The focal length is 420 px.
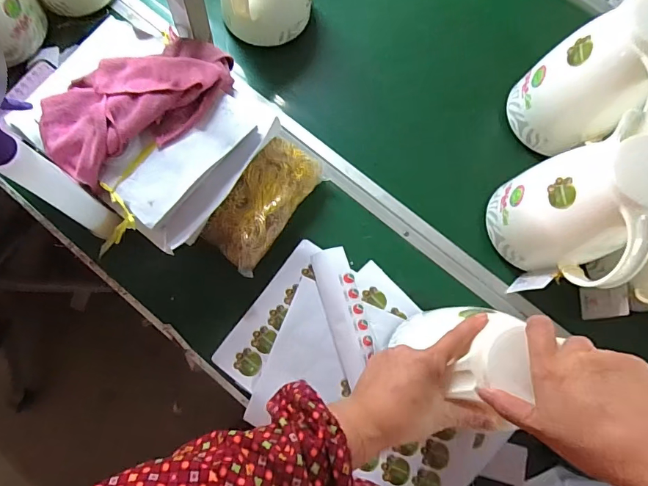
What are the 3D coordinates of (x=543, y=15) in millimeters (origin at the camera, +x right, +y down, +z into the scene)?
(378, -396, 776)

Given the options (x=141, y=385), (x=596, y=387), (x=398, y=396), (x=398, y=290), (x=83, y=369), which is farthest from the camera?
(x=141, y=385)

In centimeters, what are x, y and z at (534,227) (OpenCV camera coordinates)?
(26.4, -1.9, 56.1)

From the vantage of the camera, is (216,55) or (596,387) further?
(216,55)

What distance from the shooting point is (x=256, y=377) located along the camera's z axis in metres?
0.554

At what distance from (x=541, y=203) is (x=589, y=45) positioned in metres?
0.208

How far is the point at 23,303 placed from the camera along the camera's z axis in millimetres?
841

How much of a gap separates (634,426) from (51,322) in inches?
41.23

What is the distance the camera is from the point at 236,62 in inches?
26.38

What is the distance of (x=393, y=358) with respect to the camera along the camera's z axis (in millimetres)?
418

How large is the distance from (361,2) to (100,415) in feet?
3.935

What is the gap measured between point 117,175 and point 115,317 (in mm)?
784

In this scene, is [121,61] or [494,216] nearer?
[121,61]

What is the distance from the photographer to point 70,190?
0.442m

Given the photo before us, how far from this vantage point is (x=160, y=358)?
1.257 m

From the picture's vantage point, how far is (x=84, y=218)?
18.55 inches

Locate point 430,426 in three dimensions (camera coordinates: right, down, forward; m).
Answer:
(0.093, 0.164, 0.386)

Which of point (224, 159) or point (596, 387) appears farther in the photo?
point (224, 159)

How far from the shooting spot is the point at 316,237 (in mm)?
626

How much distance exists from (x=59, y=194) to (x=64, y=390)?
0.800 m

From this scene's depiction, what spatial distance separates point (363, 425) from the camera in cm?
36.5

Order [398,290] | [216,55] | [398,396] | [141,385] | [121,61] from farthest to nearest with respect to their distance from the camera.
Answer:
[141,385]
[398,290]
[216,55]
[121,61]
[398,396]

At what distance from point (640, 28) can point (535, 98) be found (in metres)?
0.142
